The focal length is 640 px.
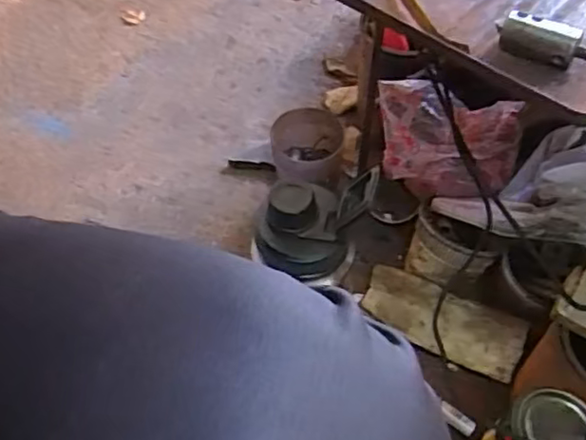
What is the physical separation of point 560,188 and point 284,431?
0.503 metres

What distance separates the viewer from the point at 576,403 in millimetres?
461

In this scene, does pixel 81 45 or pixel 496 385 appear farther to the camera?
pixel 81 45

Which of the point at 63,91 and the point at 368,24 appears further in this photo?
the point at 63,91

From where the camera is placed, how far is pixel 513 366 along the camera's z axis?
61.0 centimetres

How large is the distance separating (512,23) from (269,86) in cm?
51.7

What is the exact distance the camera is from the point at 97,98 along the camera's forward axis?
0.871m

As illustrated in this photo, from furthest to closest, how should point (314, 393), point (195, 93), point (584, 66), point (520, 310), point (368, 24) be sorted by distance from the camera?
point (195, 93) > point (368, 24) > point (520, 310) > point (584, 66) > point (314, 393)

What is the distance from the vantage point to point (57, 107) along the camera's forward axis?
2.840 ft

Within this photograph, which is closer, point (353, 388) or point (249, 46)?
point (353, 388)

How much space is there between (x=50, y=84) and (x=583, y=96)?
28.57 inches

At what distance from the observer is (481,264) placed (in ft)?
2.000

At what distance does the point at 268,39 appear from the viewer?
35.96 inches

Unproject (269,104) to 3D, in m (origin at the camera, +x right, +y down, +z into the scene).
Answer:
(-0.030, -0.152, 0.846)

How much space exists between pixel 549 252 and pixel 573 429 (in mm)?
187

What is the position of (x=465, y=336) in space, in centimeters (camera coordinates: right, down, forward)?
(17.5, 11.8, 63.3)

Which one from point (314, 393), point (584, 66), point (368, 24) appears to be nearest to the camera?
point (314, 393)

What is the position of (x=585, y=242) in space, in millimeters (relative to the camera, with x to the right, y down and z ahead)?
(282, 22, 595)

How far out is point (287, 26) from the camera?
3.035 feet

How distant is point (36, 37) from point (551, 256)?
743mm

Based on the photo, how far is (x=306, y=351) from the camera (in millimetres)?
155

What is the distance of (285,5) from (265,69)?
13.5 cm

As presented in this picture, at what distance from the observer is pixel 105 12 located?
37.69 inches
